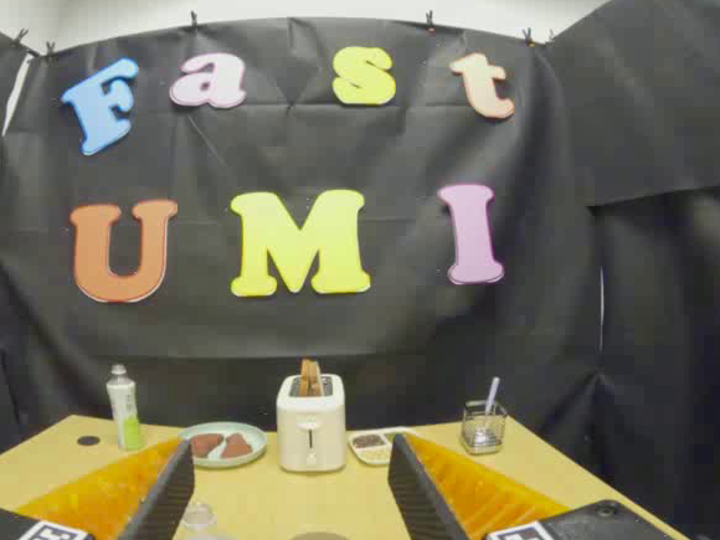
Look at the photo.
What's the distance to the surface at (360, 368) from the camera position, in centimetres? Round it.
97cm
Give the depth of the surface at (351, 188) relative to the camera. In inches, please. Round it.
41in
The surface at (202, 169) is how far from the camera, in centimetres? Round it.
99cm
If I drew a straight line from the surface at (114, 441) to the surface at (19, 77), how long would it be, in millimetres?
1414mm
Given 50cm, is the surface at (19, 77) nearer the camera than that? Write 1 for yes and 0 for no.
0
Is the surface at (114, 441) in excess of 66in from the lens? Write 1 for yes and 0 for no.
0
